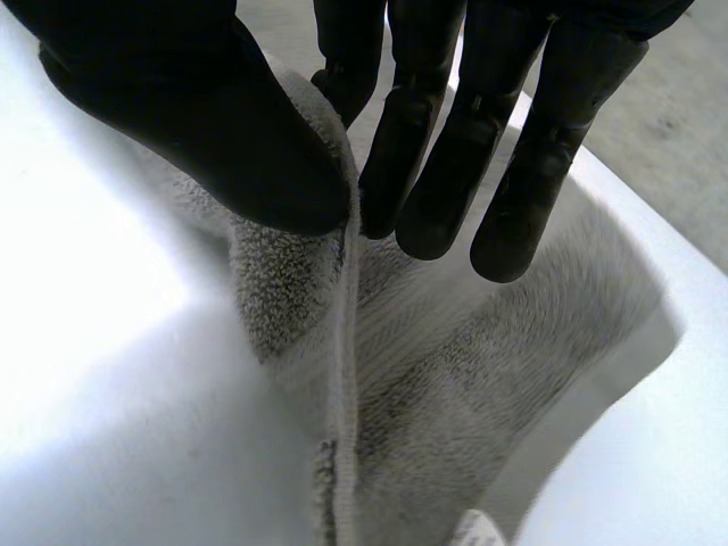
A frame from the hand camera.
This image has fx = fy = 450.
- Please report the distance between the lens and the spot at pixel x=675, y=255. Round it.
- 0.48 meters
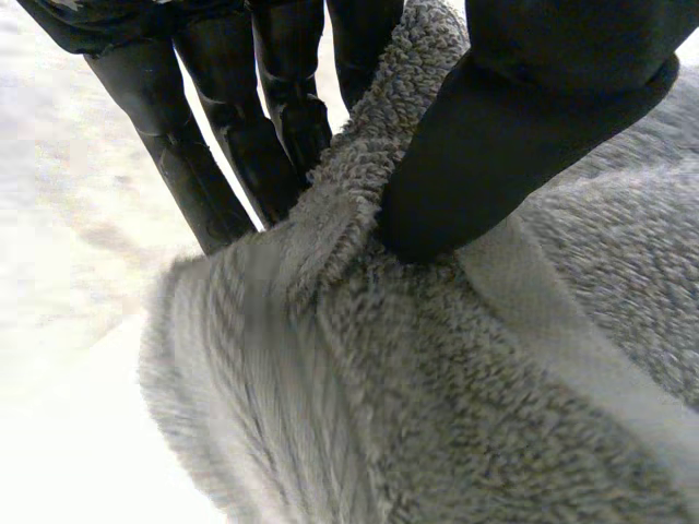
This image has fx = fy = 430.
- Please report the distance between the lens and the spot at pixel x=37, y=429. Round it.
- 0.43 meters
